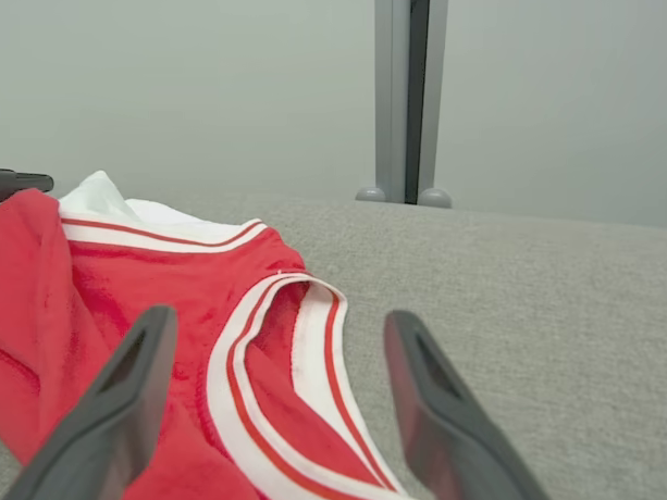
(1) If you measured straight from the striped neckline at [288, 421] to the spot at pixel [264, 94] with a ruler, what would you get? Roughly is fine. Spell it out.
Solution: fifty-six centimetres
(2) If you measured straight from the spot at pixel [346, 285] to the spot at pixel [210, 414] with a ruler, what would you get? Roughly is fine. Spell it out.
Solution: eleven centimetres
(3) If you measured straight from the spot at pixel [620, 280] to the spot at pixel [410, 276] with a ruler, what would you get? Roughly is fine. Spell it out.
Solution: ten centimetres
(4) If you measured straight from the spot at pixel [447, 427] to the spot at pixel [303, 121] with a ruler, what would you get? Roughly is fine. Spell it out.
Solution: sixty-three centimetres
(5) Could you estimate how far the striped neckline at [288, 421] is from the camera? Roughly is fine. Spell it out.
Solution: seventeen centimetres
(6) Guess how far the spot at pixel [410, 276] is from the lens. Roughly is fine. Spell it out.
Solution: twenty-eight centimetres
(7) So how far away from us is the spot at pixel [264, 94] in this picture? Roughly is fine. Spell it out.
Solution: sixty-seven centimetres
